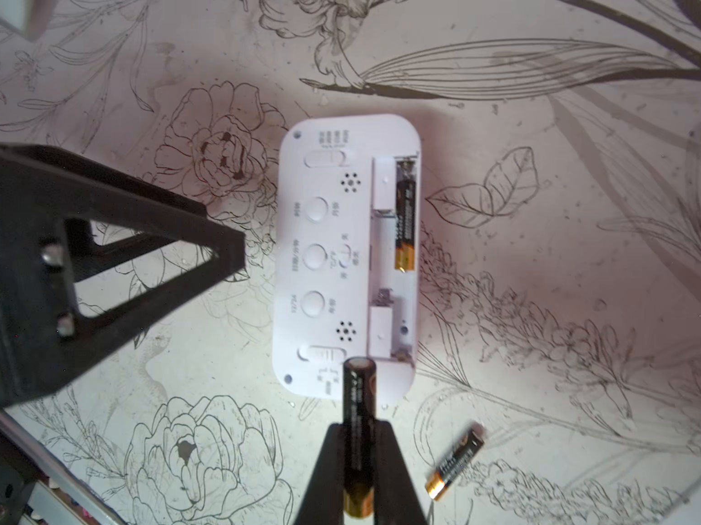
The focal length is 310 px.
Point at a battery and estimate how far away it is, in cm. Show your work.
Position in the image: (470, 445)
Edges: (428, 494), (483, 428)
Size in the image = √((483 − 428)² + (494 − 428)²) = 86 px
True size ≈ 4.8 cm
Depth = focal length × true size / size in the image = 310 × 4.8 / 86 = 17.3 cm
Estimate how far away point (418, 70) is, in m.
0.198
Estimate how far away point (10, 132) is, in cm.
26.5
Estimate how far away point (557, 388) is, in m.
0.177
